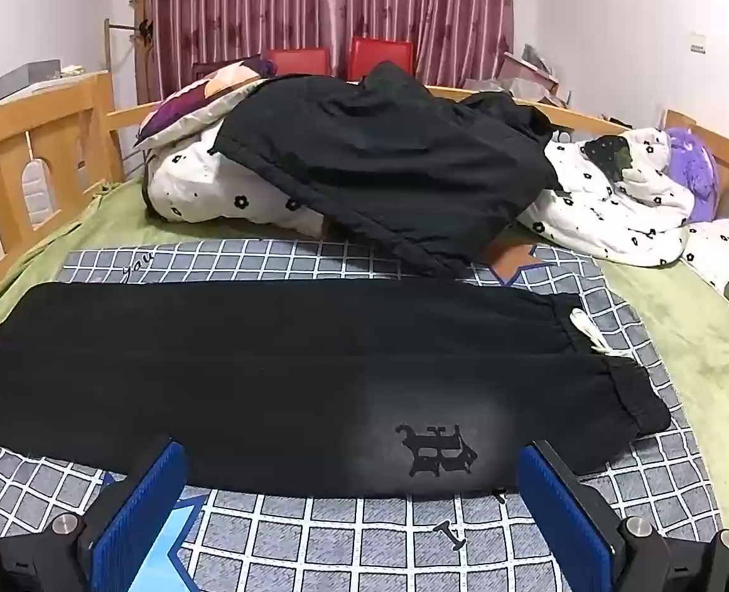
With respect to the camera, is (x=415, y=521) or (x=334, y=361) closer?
(x=415, y=521)

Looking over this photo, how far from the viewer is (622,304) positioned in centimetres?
50.0

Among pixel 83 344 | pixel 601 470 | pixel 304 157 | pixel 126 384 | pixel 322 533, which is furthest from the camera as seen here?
pixel 304 157

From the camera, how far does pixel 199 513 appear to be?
10.48 inches

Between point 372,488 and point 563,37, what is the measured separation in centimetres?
253.0

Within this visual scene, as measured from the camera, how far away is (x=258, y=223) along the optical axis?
27.48 inches

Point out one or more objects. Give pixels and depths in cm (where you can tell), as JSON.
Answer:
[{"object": "white drawstring", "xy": [589, 334], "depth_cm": 43.9}, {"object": "dark logo", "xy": [439, 451], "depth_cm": 31.6}, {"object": "green blanket", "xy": [721, 382]}]

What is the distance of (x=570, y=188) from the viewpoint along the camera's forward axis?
0.87 meters

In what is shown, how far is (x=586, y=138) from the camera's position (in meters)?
1.08

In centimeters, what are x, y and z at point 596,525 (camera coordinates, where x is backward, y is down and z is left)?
(-6.1, 4.7, -5.1)

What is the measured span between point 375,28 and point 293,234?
1.96 meters

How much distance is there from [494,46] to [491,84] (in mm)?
483

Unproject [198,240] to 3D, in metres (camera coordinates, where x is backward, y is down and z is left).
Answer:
(-0.698, -0.113, 0.320)

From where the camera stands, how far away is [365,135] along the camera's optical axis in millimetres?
585

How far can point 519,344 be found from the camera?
0.45 meters

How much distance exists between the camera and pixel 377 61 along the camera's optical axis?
6.411 feet

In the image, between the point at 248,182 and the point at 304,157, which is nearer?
the point at 304,157

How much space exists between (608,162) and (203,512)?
1.20 m
